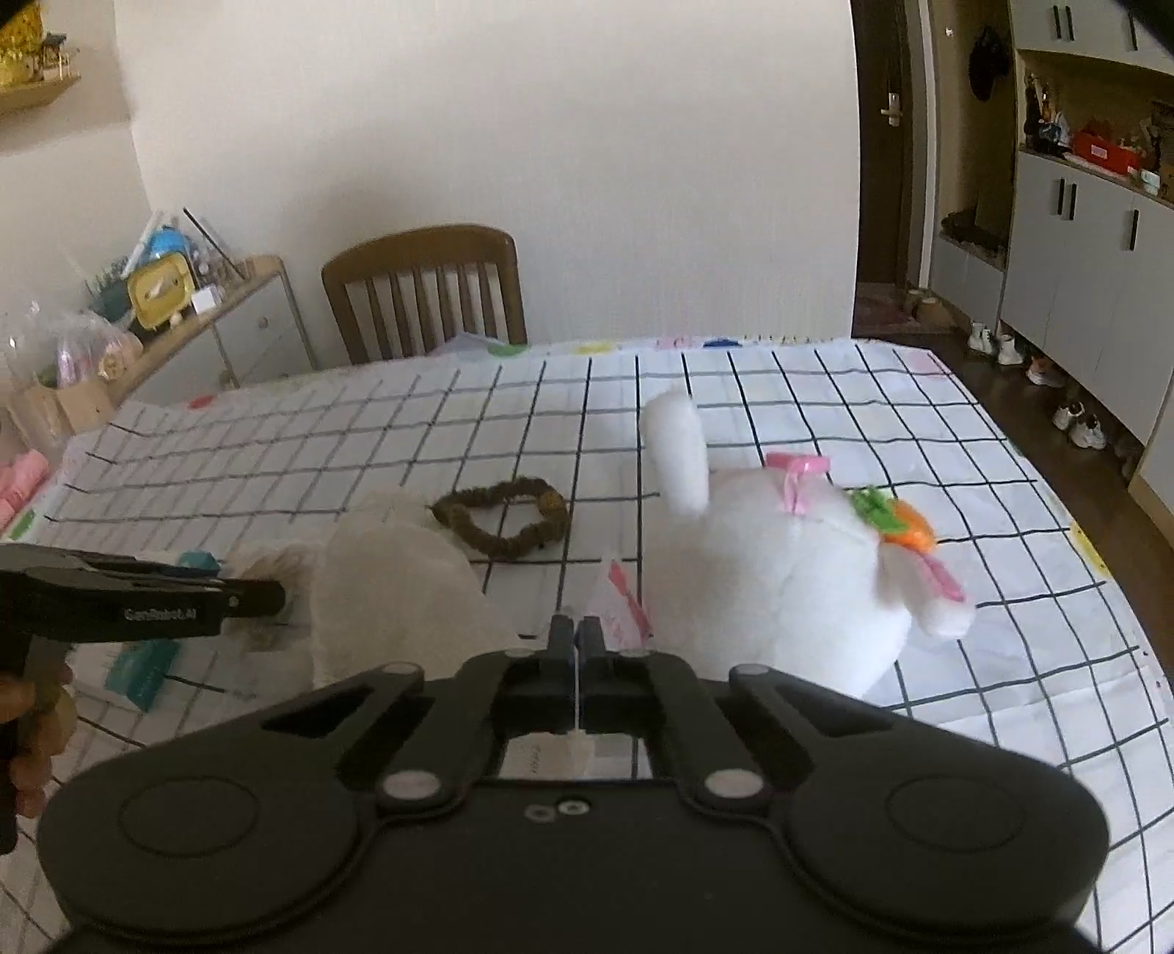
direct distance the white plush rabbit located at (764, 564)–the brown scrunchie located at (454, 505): 18.3 cm
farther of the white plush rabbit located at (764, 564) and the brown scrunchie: The brown scrunchie
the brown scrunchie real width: 6.2 cm
